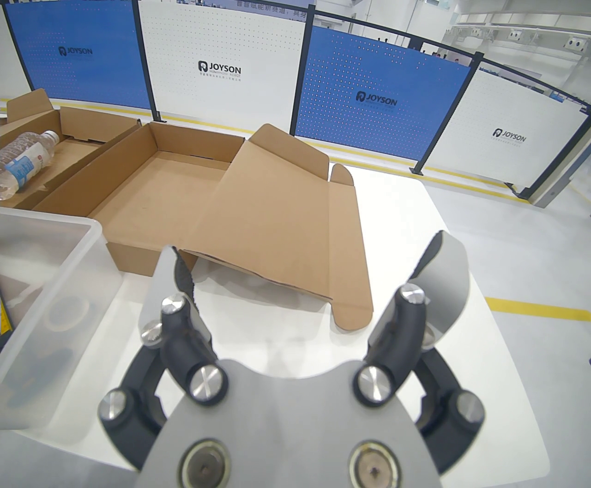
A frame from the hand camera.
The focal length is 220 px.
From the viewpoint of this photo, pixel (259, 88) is 210.7 centimetres away.
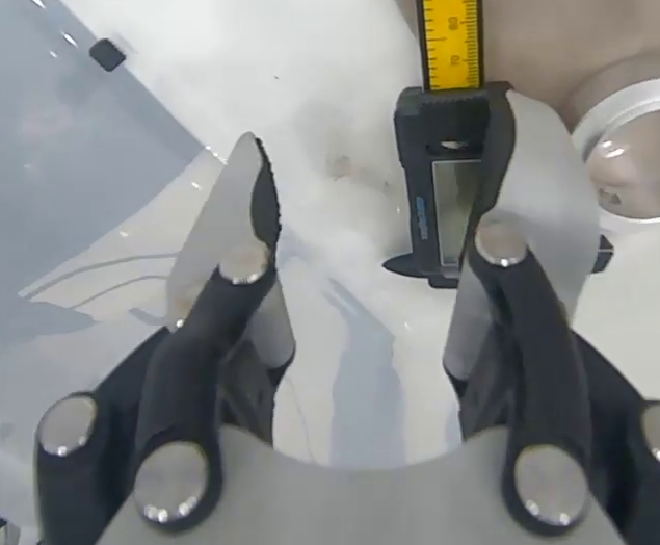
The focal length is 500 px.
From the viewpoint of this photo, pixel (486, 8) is 10.9 centimetres away.
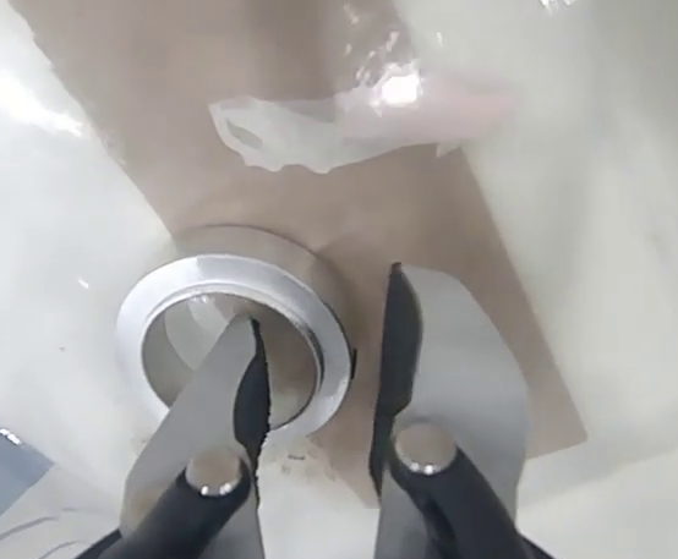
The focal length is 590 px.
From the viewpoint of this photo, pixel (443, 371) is 9.9 centimetres away.
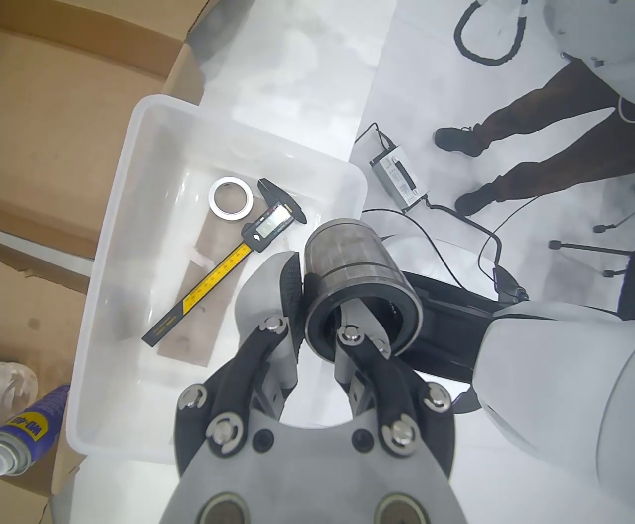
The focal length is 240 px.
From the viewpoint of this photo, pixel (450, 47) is 112.8 centimetres away.
